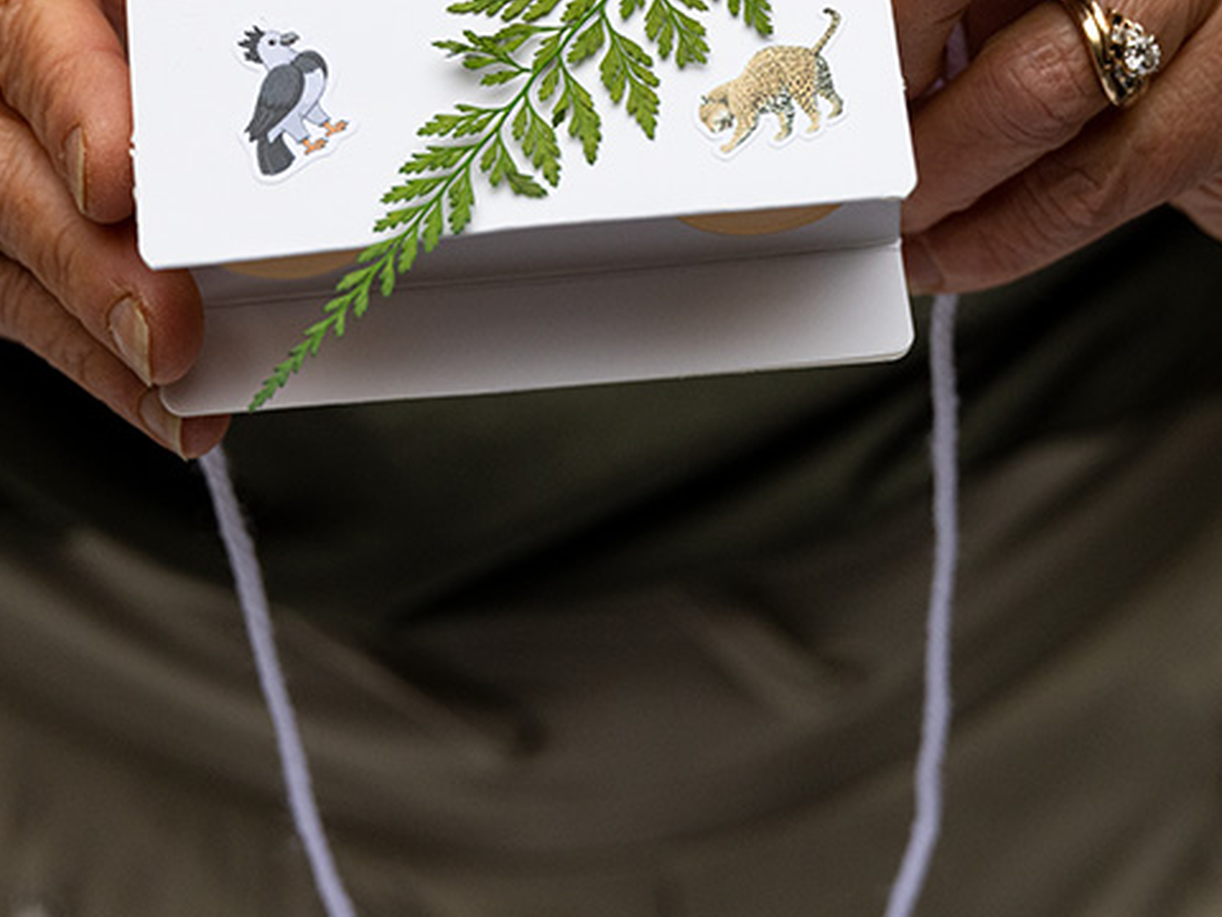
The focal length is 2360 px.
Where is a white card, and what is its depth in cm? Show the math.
Pixel: (380, 72)
Edge pixels: (136, 26), (892, 217)
Size in pixels = √((892 - 136)² + (217 - 26)²) = 780 px
Physical size ≈ 10.7 cm
Depth = focal length × physical size / size in pixels = 2360 × 10.7 / 780 = 32.4 cm
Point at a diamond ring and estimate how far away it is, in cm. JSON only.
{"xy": [1111, 44], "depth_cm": 34.1}
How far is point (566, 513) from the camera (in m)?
0.449
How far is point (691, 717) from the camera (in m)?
0.464
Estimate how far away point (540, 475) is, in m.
0.445
